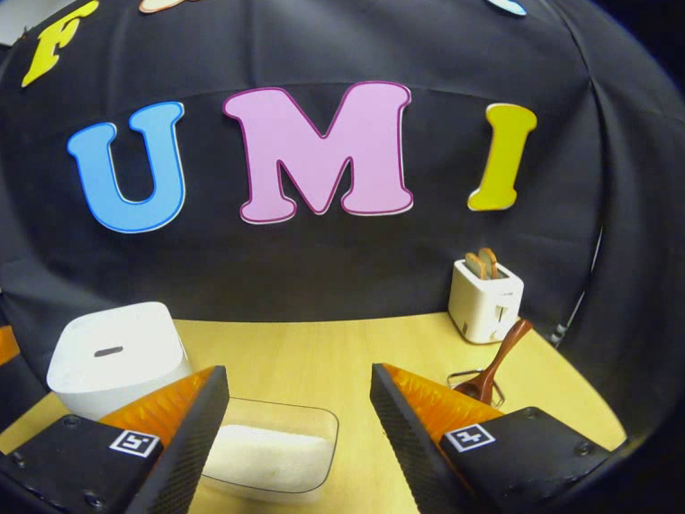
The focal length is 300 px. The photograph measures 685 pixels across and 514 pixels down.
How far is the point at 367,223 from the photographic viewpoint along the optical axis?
0.619 metres

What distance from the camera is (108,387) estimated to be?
0.790ft

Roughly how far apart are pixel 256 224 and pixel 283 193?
97mm

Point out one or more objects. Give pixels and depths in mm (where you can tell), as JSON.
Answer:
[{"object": "wooden table", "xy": [322, 357], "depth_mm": 617}, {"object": "white toaster", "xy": [484, 299], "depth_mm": 587}, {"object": "wire chopstick holder", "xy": [500, 393]}, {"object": "rice cooker", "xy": [117, 355], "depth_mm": 307}]

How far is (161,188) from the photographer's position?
49.5 cm

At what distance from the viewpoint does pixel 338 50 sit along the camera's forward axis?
0.422 m

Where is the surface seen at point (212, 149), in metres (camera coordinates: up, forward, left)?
(0.235, 0.480, 0.241)

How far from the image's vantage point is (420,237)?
666 millimetres

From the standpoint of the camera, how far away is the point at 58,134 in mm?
332

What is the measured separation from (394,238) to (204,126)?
483 millimetres

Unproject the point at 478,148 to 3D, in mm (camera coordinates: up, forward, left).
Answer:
(269, 569, -321)

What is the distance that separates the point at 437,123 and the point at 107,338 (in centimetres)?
77.3

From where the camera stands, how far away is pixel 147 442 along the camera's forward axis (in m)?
0.055

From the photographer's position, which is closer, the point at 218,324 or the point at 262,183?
the point at 262,183

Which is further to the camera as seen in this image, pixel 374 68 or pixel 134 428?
pixel 374 68

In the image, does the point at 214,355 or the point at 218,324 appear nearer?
the point at 214,355

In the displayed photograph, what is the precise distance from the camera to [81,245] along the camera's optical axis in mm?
488

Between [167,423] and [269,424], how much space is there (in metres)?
0.425
